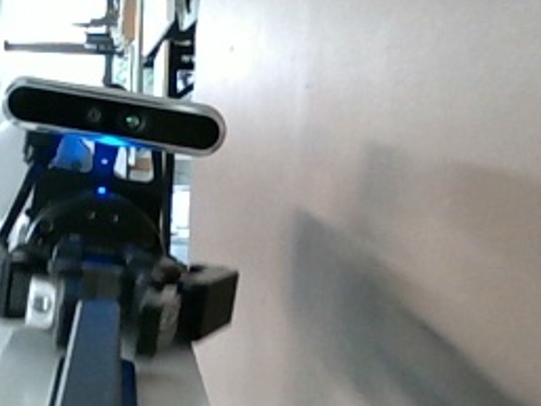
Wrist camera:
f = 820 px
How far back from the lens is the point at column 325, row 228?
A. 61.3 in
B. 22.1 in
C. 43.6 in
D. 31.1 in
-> B
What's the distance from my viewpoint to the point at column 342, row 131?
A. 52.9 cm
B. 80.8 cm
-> A
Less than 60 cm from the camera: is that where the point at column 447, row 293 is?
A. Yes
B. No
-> A
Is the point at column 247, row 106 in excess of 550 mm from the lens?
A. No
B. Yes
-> B
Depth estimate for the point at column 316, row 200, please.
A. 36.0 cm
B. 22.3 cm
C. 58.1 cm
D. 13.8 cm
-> C
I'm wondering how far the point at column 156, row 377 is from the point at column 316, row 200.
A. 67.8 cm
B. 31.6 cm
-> B
